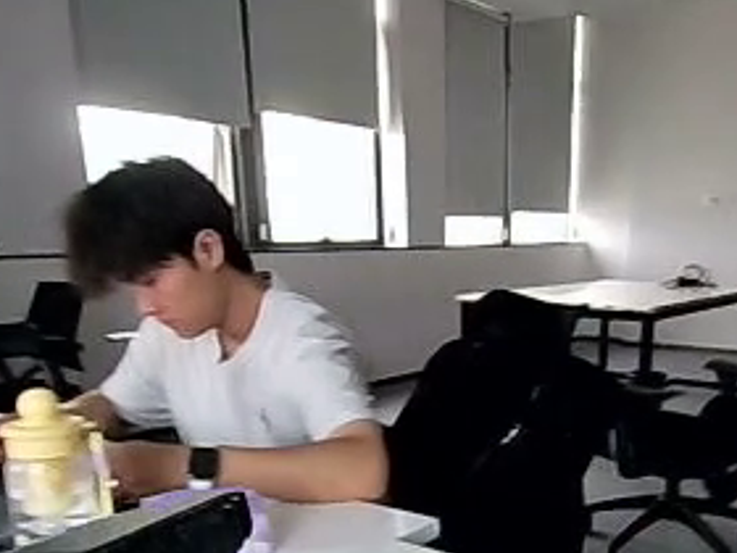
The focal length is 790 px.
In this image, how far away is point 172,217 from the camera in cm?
115.5

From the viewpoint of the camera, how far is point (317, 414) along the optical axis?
111.7cm

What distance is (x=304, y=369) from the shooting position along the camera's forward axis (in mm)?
1152

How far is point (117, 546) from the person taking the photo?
2.83 inches

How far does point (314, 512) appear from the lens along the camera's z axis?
950 mm
